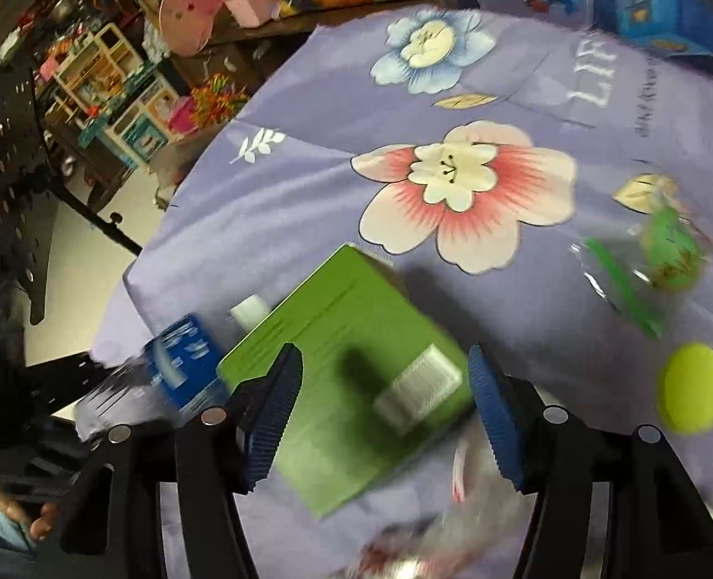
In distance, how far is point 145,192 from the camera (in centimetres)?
144.8

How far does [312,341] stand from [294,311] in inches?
0.77

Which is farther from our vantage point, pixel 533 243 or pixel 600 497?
pixel 533 243

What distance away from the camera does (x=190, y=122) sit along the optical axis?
0.825 meters

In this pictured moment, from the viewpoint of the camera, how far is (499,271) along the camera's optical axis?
7.87 inches

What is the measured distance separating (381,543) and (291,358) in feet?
0.376

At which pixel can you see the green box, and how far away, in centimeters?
[342, 390], 14.0 centimeters

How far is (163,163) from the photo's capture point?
74.2 centimetres

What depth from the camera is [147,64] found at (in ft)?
4.066

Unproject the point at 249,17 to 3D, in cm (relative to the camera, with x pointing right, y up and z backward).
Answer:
(-24.5, 56.7, -52.8)

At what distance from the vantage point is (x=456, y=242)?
21.8 cm

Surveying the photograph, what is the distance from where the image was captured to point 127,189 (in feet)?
5.172

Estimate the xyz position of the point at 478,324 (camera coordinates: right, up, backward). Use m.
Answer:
(0.072, -0.021, -0.193)

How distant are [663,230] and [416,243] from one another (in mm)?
162

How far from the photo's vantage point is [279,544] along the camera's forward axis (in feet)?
0.578

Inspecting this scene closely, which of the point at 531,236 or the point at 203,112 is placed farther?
the point at 203,112

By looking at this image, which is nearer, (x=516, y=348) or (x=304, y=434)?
(x=304, y=434)
